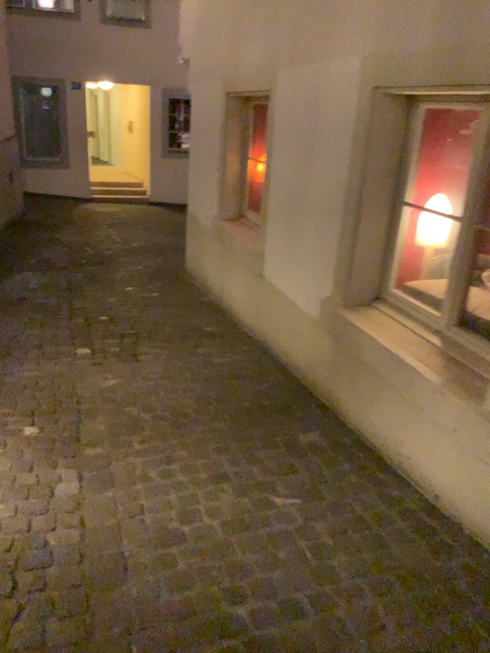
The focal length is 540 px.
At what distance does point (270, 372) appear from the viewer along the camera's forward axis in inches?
134

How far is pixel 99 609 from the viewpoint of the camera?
160cm

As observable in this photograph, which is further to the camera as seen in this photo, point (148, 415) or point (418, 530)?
point (148, 415)

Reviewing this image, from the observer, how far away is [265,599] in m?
1.63

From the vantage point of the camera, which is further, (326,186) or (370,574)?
(326,186)

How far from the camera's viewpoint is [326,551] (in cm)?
184

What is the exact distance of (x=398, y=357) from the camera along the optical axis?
2268mm

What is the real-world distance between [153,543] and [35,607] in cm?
42

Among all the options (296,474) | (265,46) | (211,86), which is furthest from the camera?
(211,86)

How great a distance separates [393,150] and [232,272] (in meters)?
2.16

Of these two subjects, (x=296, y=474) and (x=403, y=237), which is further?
(x=403, y=237)

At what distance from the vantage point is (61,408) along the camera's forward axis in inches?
113

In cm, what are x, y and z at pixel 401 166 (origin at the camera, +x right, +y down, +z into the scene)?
(74, -73, 258)

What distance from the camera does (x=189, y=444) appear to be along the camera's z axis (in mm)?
2537

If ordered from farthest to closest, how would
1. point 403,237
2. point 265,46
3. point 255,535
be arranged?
point 265,46
point 403,237
point 255,535

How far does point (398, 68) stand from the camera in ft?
7.34

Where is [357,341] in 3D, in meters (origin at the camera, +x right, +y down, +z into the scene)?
(0.54, 0.11, 2.58)

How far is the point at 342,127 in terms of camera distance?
2.68 m

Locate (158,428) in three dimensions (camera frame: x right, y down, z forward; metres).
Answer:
(-0.42, 0.54, 2.68)

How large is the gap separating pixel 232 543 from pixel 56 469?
89cm

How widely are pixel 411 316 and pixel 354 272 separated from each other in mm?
359

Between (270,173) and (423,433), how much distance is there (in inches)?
84.3

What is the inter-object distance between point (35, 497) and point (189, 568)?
0.73 m
